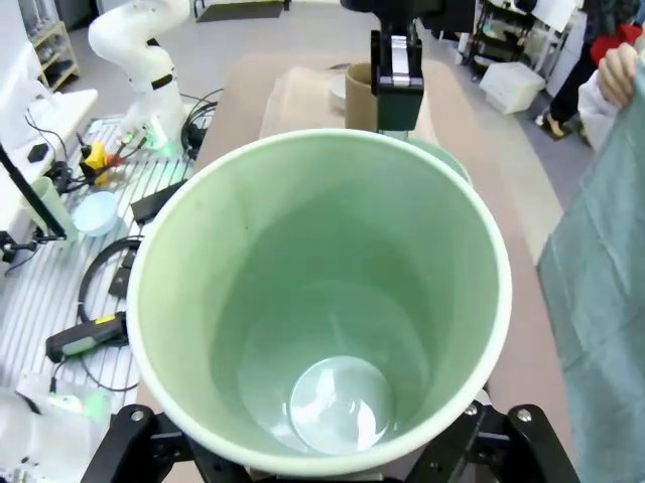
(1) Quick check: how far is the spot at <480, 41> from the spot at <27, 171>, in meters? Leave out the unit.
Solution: 3.044
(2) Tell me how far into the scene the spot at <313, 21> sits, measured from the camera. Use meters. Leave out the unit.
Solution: 3.101
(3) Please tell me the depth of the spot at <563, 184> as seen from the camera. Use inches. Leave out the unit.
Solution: 75.7
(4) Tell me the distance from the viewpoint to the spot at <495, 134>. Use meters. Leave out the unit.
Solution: 2.156
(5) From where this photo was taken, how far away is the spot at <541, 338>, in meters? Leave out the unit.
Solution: 0.464
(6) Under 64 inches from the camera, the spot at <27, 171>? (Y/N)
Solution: Y
